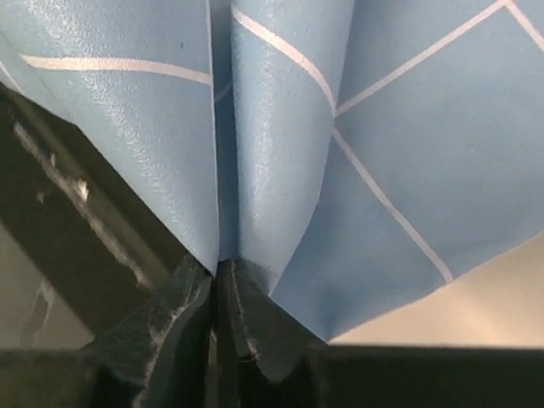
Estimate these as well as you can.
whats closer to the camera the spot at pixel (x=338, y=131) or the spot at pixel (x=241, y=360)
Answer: The nearer one is the spot at pixel (x=241, y=360).
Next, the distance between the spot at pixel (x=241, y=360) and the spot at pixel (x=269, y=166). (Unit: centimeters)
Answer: Looks like 7.5 cm.
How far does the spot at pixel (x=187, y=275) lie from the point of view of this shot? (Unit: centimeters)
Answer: That's 12.0 cm.
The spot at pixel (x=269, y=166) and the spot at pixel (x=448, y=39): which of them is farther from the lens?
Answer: The spot at pixel (x=448, y=39) is further.
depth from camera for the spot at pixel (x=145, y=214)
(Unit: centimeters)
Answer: 30.2 cm.
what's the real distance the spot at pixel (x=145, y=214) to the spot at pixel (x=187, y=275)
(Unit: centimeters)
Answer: About 19.1 cm apart.
